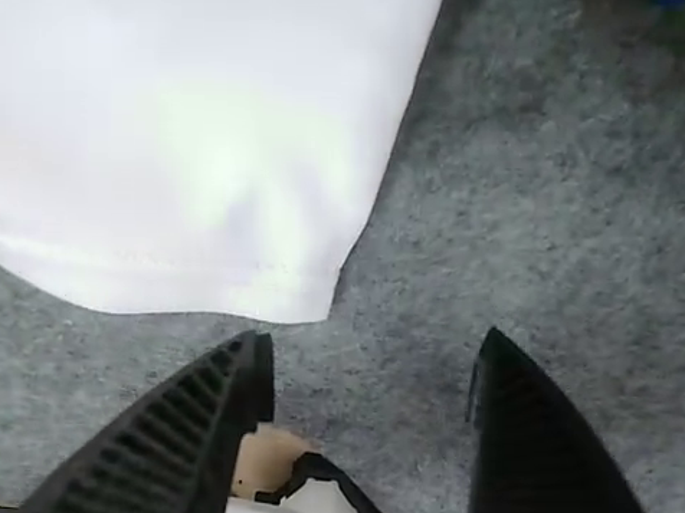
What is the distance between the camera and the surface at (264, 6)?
13.1 centimeters.
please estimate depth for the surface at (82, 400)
19.9 centimeters.
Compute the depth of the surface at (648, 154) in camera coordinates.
14.5 centimeters.
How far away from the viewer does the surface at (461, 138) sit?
14.5 centimeters.
